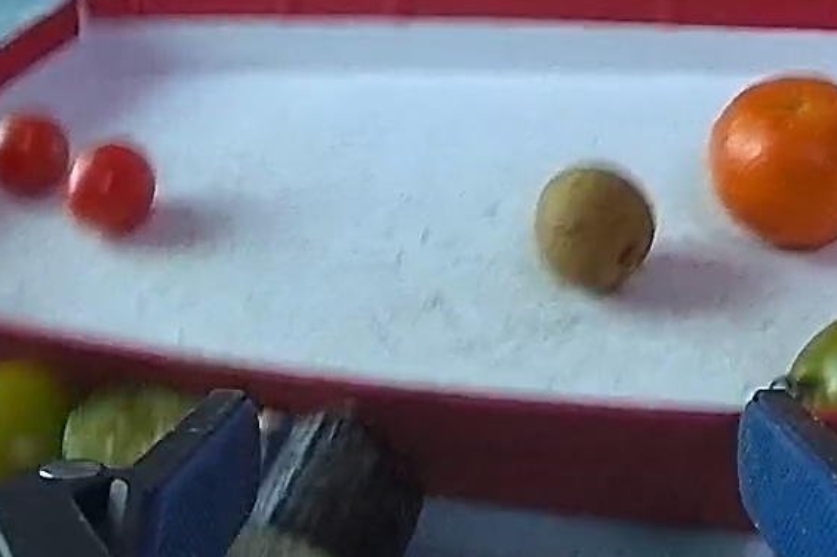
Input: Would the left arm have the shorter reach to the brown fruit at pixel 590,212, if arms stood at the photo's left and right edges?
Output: no
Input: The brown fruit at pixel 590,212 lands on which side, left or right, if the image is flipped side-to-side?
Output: left
